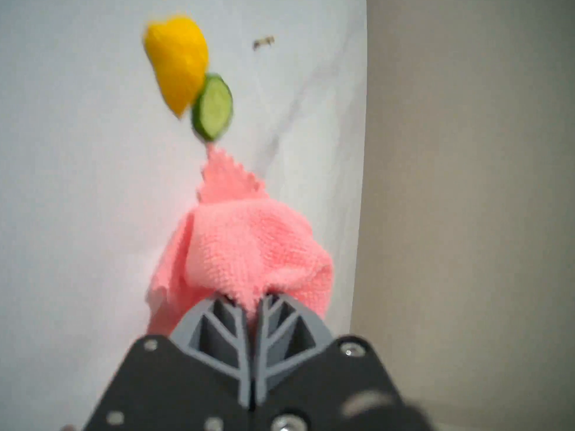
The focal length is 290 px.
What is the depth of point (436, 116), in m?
0.718
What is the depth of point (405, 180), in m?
0.798
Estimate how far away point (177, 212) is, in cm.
12.6
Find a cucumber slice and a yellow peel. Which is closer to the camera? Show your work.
Cucumber slice: at (213, 107), depth: about 13.2 cm
Yellow peel: at (178, 62), depth: about 10.6 cm
Comparison: 10.6 < 13.2
Closer: yellow peel
